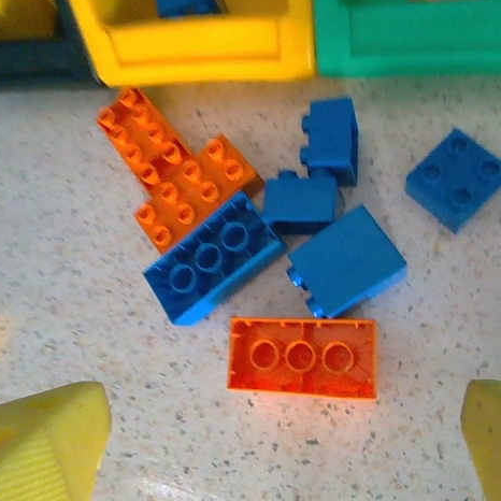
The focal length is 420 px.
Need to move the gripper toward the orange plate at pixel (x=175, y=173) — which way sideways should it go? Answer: left
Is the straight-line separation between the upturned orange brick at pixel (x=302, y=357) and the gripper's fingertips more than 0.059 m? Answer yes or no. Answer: yes
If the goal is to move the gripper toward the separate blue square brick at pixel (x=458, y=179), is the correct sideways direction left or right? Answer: right
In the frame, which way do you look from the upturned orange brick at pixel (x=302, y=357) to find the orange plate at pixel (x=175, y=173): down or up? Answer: up
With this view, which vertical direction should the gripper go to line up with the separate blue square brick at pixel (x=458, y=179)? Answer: up
